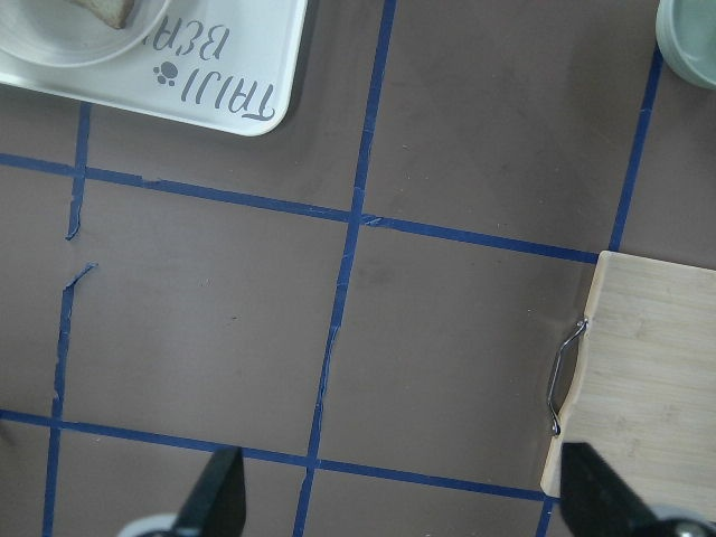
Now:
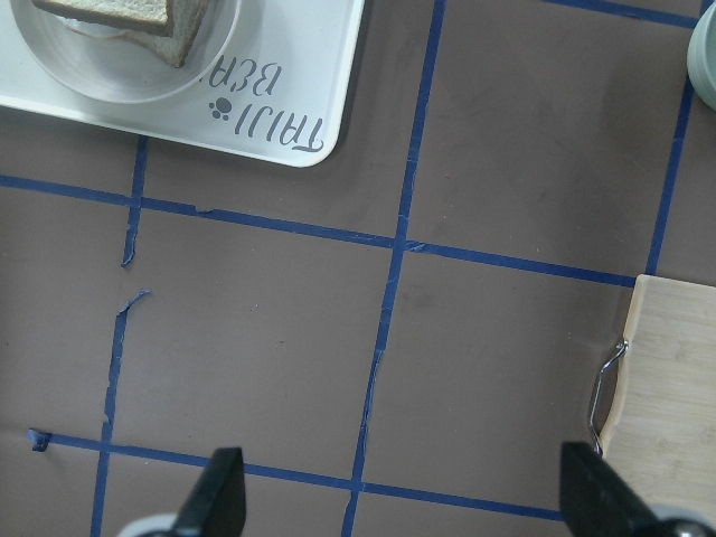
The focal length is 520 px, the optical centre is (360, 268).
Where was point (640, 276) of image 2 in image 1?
[603, 253]
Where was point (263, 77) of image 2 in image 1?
[210, 40]
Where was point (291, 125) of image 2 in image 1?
[240, 92]
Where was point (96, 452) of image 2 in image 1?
[47, 428]
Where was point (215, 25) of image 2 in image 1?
out of view
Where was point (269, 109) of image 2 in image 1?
[217, 74]
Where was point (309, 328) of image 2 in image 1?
[262, 304]
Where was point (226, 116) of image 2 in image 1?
[172, 82]
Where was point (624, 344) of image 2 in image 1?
[585, 321]
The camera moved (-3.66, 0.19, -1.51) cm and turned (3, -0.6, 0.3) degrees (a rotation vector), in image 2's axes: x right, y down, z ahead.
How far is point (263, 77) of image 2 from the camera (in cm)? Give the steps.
Same point in image 1: (210, 40)
Lens distortion: small
With the camera's turn undone = (210, 40) rotated by (-3, 0.6, -0.3) degrees = (218, 73)
Disparity in x = 218 - 263 = -45 px
Pixels from centre = 218 - 360 = -142 px
Depth = (focal length * move right - pixels from centre * move ahead) / disparity = (520 * (-3.66) - (-142) * (-1.51)) / (-45) = (-1903.2 - 214.42) / (-45) = -2117.62 / (-45) = 47.1 cm
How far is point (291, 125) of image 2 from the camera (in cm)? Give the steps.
Same point in image 1: (240, 92)
Lens distortion: small
With the camera's turn undone = (240, 92) rotated by (-3, 0.6, -0.3) degrees = (247, 123)
Disparity in x = 247 - 291 = -44 px
Pixels from centre = 247 - 360 = -113 px
Depth = (focal length * move right - pixels from centre * move ahead) / disparity = (520 * (-3.66) - (-113) * (-1.51)) / (-44) = (-1903.2 - 170.63) / (-44) = -2073.83 / (-44) = 47.1 cm
